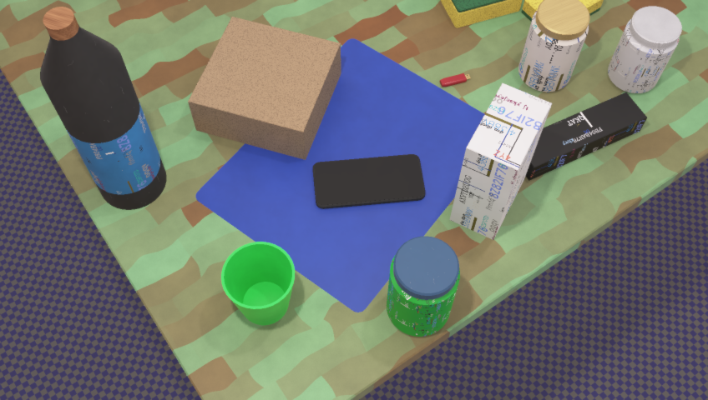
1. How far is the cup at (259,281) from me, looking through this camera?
38.4 in
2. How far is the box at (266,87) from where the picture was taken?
41.2 in
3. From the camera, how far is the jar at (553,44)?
40.9 in
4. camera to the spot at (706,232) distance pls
74.4 in
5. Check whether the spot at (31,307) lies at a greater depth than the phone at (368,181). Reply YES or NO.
YES
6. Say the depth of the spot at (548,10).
41.0 in
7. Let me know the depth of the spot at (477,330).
69.5 in
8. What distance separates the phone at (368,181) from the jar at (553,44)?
11.8 in
